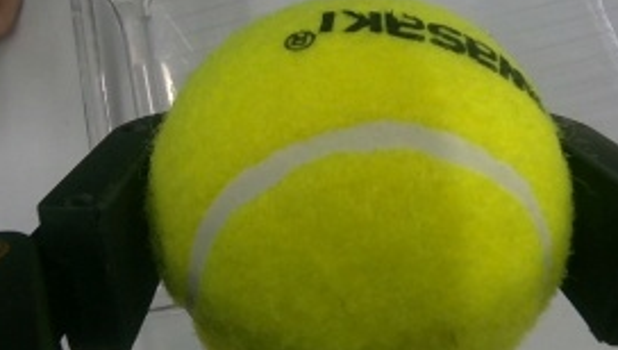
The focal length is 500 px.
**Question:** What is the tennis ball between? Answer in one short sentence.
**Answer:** The tennis ball is between the two dark gripper fingers.

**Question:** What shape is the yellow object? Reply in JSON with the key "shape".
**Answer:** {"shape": "sphere"}

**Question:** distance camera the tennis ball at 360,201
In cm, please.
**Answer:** approx. 5.8cm

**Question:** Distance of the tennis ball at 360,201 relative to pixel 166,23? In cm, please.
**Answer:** approx. 21.7cm

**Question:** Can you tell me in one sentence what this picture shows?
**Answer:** A close-up of a bright yellow tennis ball with a pale curved seam and black lettering, with dark gripper fingers on both sides and something clear and plastic behind it.

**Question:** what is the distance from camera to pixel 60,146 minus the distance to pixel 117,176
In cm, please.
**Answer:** approx. 15.8cm

